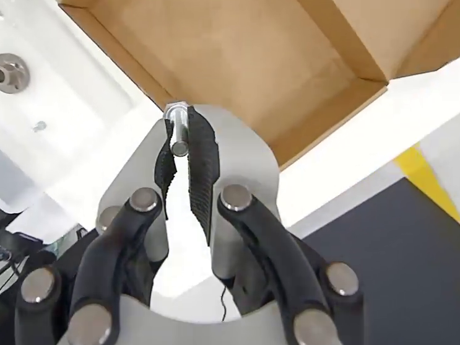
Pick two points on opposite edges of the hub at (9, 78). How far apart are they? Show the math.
Real size: about 5.4 cm
Edge pixels: (9, 53), (9, 93)
Apparent size = 93 - 53 = 40 px
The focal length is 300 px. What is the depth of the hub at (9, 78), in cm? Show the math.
Distance from the camera = focal length * real size / apparent size = 300 * 5.4 / 40 = 40.5 cm
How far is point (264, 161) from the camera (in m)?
0.100
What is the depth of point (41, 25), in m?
0.390
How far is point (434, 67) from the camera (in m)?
0.287
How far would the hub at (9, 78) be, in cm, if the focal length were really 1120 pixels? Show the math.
Distance from the camera = focal length * real size / apparent size = 1120 * 5.4 / 40 = 151.2 cm
